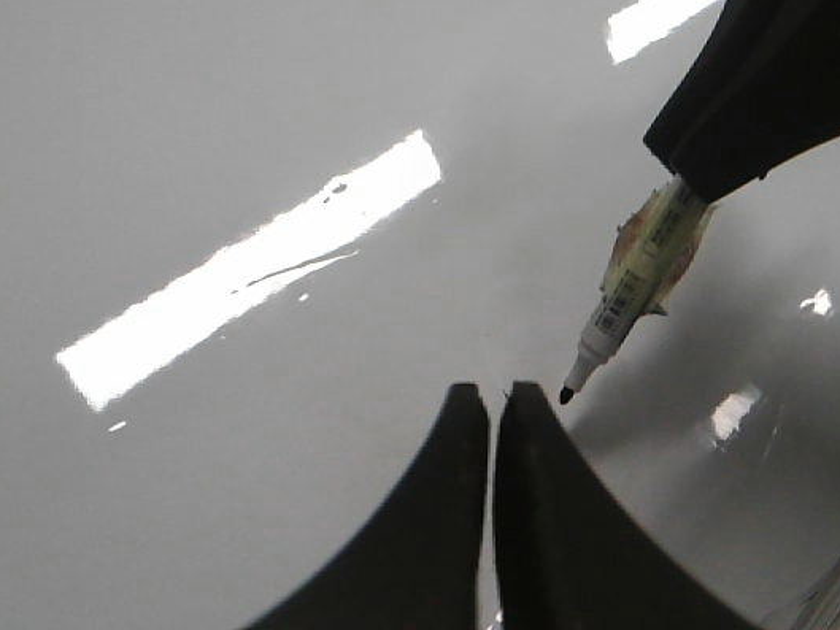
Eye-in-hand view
Input: left or right of the jaws: the marker @ x=659, y=240
Output: To grasp the marker @ x=659, y=240, the jaws have to slide right.
Input: How much more must the gripper move forward for its fingers to be level with the marker @ x=659, y=240, in cm?
Output: Measured along the approach axis, the fingertips are short of the marker @ x=659, y=240 by 13.8 cm.
